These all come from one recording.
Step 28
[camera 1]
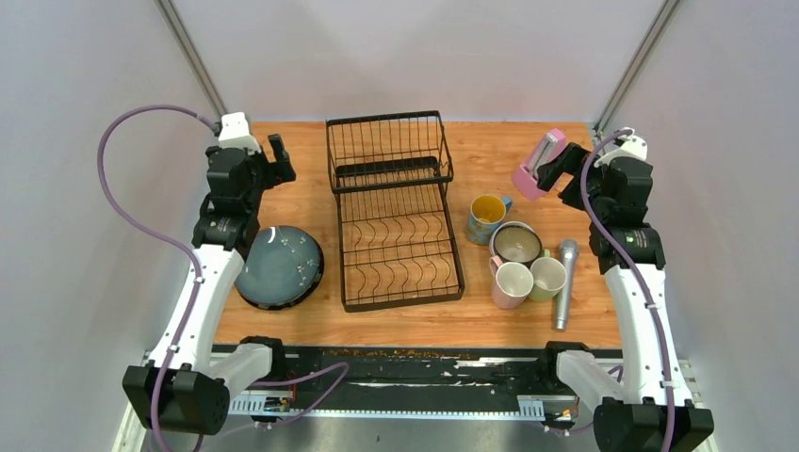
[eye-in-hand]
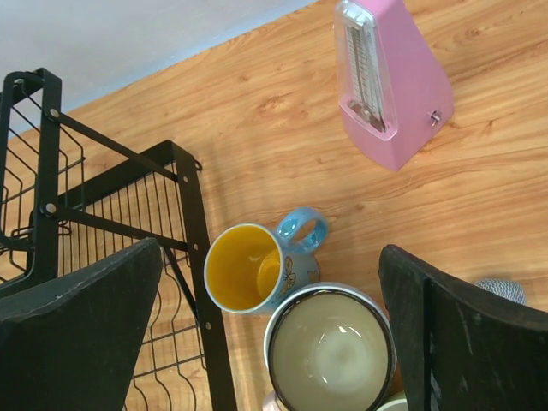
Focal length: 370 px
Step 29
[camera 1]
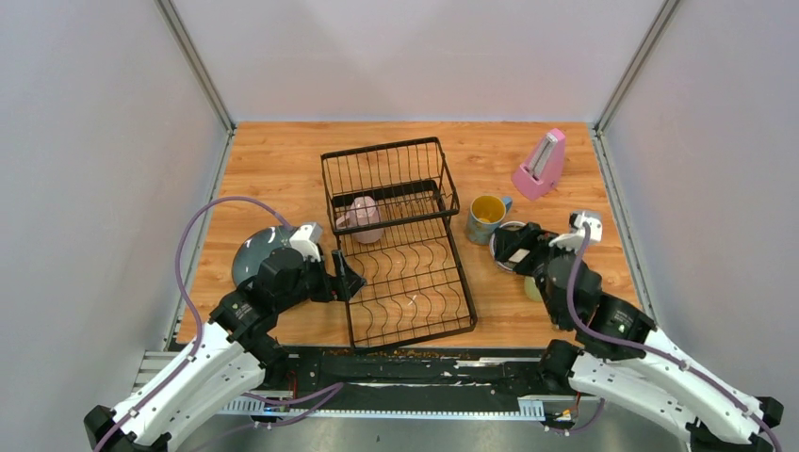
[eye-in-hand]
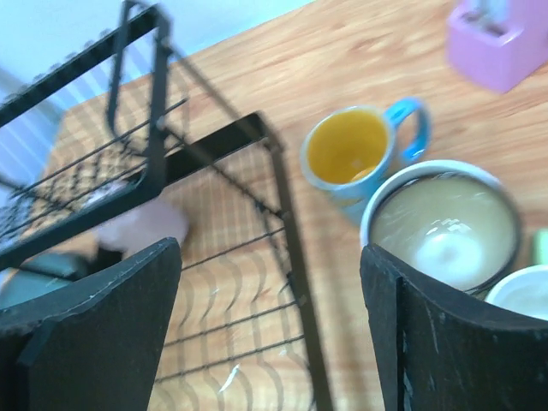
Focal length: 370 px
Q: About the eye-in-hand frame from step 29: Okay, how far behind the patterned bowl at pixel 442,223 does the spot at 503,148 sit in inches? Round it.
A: Roughly 2 in
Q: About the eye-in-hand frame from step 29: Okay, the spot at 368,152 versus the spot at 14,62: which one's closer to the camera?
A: The spot at 368,152
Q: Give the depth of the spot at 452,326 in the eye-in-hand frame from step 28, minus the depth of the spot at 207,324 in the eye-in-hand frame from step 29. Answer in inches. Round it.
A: -15 in
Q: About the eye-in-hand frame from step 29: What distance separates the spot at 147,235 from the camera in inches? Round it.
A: Roughly 18 in
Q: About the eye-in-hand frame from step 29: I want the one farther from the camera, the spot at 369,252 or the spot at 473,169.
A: The spot at 473,169
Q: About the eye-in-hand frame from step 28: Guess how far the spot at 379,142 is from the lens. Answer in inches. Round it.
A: Roughly 15 in
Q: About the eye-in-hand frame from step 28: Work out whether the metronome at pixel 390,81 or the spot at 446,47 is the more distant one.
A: The spot at 446,47
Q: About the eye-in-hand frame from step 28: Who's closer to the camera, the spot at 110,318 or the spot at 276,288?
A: The spot at 110,318
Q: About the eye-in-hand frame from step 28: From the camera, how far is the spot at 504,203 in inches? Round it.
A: Roughly 15 in
